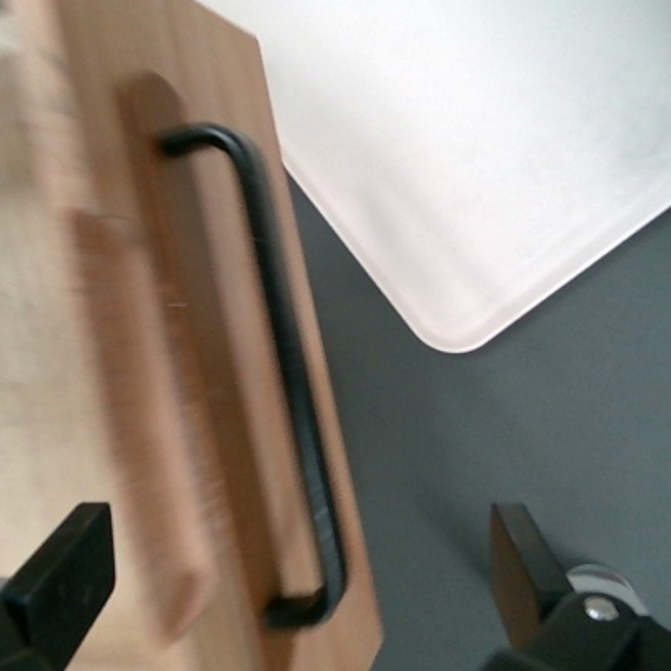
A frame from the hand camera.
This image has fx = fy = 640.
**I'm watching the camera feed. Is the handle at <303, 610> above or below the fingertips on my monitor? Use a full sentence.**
In the picture, the handle at <303, 610> is below the fingertips.

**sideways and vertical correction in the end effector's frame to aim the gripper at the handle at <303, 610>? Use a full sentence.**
Move the gripper 0.1 cm to the left and 5.5 cm down.

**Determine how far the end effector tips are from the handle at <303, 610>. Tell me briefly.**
7.0 cm in a straight line.

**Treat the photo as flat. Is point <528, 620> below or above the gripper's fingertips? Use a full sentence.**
In the photo, point <528, 620> is below the gripper's fingertips.

